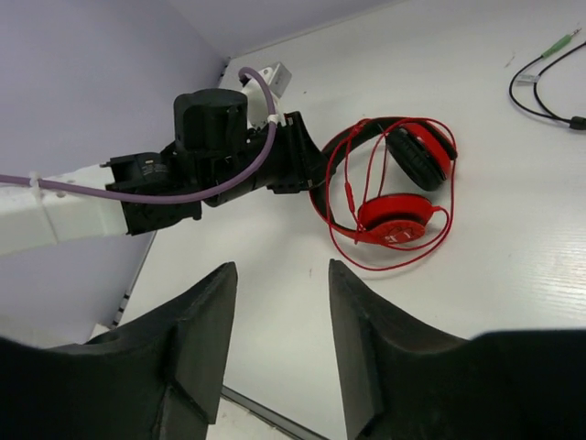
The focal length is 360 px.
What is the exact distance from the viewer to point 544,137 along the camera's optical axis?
0.409 meters

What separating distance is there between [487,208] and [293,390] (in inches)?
12.85

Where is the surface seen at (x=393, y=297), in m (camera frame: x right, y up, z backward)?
(0.119, -0.090, -0.437)

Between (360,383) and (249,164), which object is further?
(249,164)

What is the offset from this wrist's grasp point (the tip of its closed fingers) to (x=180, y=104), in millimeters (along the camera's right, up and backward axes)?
(-103, 131, -193)

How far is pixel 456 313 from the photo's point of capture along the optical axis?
389 millimetres

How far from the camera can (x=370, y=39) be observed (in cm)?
64.7

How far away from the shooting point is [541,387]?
0.030 metres

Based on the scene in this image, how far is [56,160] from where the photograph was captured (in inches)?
27.20

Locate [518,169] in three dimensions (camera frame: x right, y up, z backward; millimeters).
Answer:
(257, 62, -411)

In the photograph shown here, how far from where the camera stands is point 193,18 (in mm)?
843

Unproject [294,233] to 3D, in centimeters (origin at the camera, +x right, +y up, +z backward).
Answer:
(-0.1, -1.6, -56.9)

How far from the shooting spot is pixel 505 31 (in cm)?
49.4

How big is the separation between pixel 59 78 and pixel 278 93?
1.680 ft

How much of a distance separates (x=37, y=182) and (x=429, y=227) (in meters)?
0.419

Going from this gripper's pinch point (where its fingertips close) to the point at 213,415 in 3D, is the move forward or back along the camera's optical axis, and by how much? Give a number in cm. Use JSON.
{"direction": "back", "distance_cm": 4.1}

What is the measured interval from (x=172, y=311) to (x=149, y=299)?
687 millimetres

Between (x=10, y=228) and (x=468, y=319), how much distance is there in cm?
44.4

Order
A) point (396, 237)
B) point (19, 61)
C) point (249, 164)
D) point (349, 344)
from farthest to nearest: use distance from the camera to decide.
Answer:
1. point (19, 61)
2. point (396, 237)
3. point (249, 164)
4. point (349, 344)

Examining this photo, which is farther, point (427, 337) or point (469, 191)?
point (469, 191)

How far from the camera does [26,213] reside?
30.7 centimetres

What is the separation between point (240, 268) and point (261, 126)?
0.262 m

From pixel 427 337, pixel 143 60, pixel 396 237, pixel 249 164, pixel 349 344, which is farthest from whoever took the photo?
pixel 143 60

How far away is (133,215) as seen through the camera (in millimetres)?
348

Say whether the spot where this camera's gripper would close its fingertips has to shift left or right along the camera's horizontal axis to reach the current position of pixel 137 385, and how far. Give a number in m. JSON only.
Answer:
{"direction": "left", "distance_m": 0.020}

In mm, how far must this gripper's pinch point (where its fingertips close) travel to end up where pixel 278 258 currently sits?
420

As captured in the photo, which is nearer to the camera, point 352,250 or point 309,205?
point 352,250
